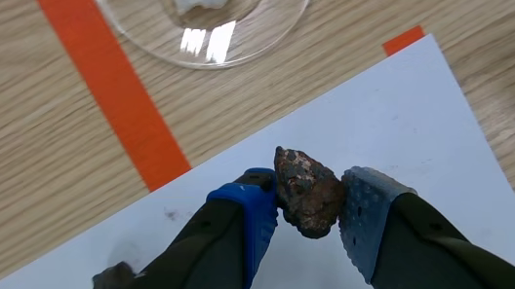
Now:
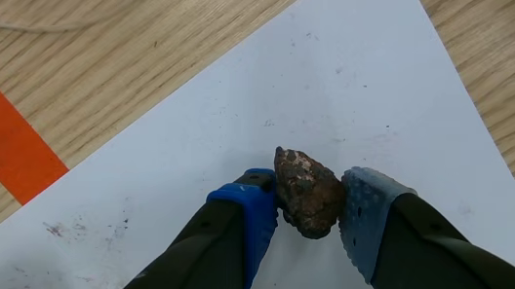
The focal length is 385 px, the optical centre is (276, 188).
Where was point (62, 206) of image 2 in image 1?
[181, 196]
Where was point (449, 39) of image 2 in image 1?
[473, 103]
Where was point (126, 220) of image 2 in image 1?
hidden
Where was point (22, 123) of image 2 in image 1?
[165, 130]
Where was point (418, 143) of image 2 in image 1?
[451, 174]
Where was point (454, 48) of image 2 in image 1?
[476, 109]
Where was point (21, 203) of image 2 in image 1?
[150, 191]
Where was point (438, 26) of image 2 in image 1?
[465, 93]
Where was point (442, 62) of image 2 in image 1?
[468, 118]
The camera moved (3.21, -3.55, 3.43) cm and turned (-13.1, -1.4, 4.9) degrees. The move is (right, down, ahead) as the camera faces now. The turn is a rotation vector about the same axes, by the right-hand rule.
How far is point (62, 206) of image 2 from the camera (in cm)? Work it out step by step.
Match in image 1: (181, 196)
Lens distortion: small
Corrected for the turn = (181, 196) rotated by (13.1, 1.4, -4.9) degrees = (186, 115)
Disparity in x = 186 − 62 = 124 px
Pixels from centre = 186 − 276 = -90 px
Depth = (focal length × move right − pixels from centre × move ahead) ÷ disparity = (385 × 3.21 − (-90) × 3.43) ÷ 124 = (1235.85 − (-308.7)) ÷ 124 = 1544.55 ÷ 124 = 12.5 cm
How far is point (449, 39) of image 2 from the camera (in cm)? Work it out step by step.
Match in image 1: (473, 103)
Lens distortion: small
Corrected for the turn = (473, 103) rotated by (13.1, 1.4, -4.9) degrees = (490, -17)
Disparity in y = -17 − 39 = -56 px
Pixels from centre = -17 − 188 = -205 px
Depth = (focal length × move down − pixels from centre × move ahead) ÷ disparity = (385 × (-3.55) − (-205) × 3.43) ÷ (-56) = (-1366.75 − (-703.15)) ÷ (-56) = -663.6 ÷ (-56) = 11.8 cm
